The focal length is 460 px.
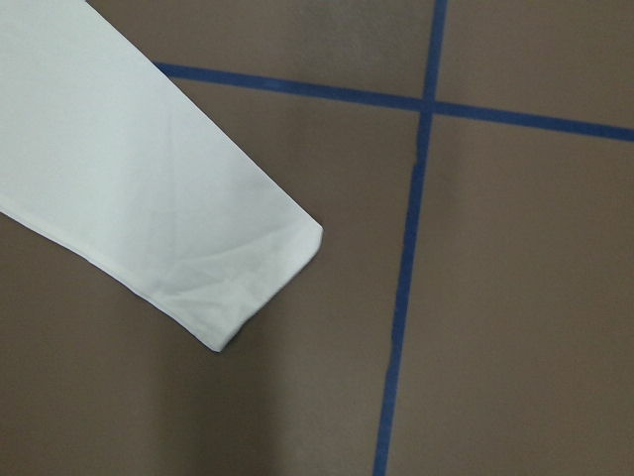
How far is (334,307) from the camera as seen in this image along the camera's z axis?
1.169 ft

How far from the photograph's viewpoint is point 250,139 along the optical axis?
1.180 feet

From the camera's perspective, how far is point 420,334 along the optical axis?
1.160 ft

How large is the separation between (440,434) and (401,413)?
3.6 centimetres

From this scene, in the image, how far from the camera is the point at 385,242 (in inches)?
14.00

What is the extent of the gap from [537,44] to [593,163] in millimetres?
104

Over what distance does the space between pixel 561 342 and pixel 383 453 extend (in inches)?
6.36

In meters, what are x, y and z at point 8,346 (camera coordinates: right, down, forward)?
(-0.240, 0.085, 0.353)

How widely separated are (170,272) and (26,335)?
0.122 metres

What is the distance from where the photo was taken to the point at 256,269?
353 millimetres

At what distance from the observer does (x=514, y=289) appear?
0.356m

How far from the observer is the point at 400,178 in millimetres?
357

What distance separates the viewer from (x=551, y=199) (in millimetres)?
358

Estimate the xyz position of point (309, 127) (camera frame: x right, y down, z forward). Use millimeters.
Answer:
(-7, -86, 361)

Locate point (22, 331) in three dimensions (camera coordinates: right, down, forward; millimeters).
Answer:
(-229, 74, 354)

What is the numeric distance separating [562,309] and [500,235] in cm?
7.5

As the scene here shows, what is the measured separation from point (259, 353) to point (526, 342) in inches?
8.17

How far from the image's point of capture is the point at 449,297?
0.356 meters
